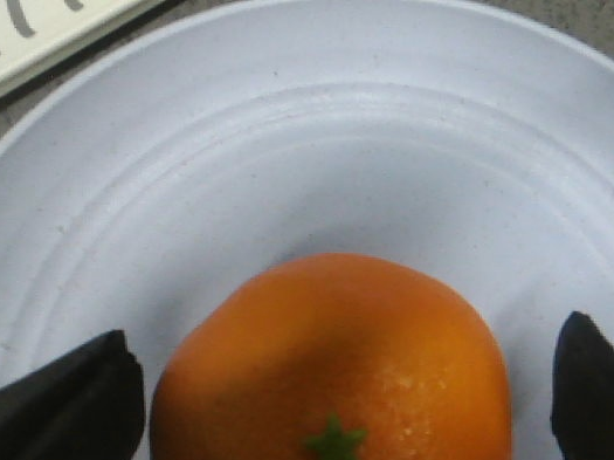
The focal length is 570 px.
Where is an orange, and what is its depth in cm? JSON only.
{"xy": [332, 412], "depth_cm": 9.8}
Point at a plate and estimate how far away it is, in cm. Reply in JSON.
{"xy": [454, 141], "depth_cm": 17.9}
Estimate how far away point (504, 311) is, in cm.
17.2
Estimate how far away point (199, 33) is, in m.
0.155
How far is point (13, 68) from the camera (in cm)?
17.1
